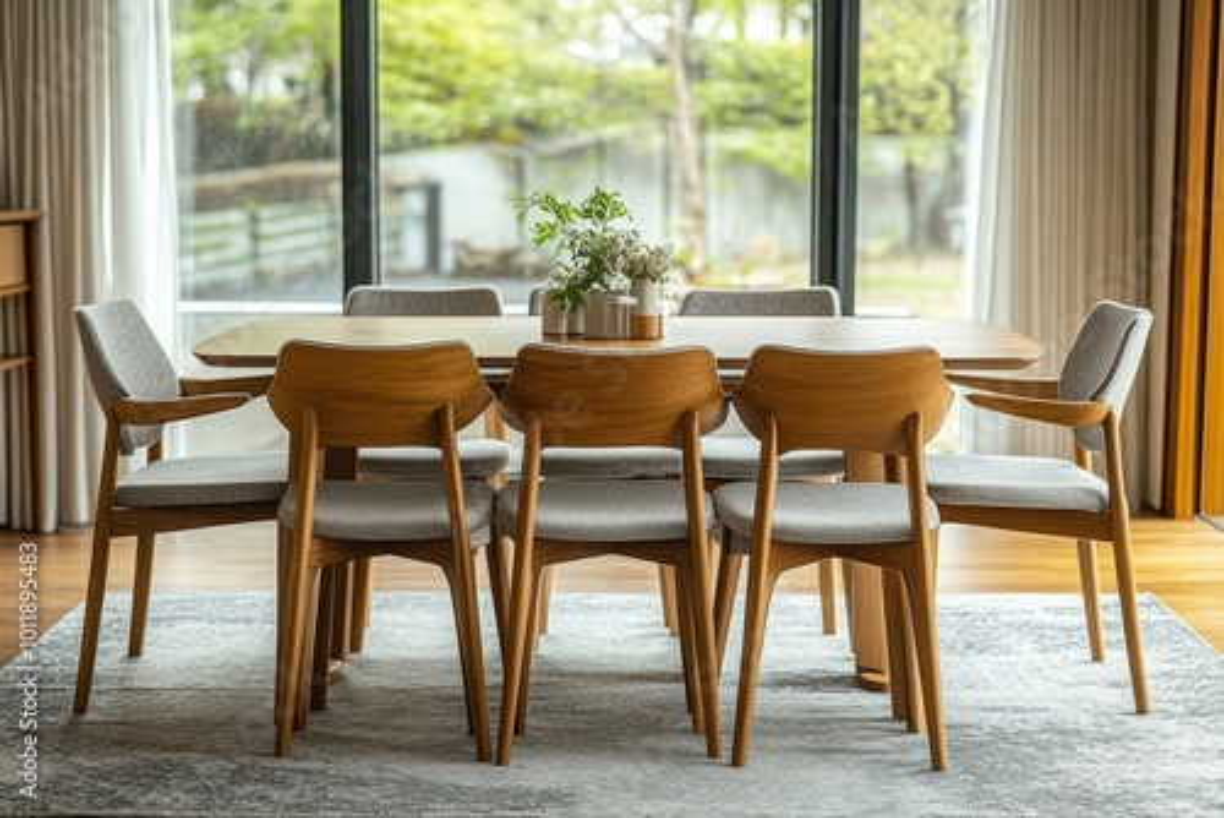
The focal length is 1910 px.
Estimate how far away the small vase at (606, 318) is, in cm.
448.4
